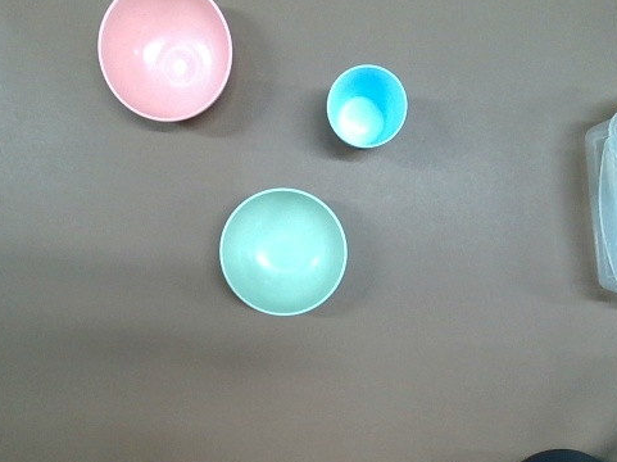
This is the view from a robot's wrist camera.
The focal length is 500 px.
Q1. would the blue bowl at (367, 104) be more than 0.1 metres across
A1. no

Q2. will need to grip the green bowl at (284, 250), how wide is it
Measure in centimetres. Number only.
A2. 14.1

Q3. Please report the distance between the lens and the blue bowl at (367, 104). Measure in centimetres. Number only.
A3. 53.9

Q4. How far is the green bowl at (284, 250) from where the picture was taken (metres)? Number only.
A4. 0.574

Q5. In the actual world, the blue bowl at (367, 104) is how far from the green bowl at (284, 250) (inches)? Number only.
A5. 7.3

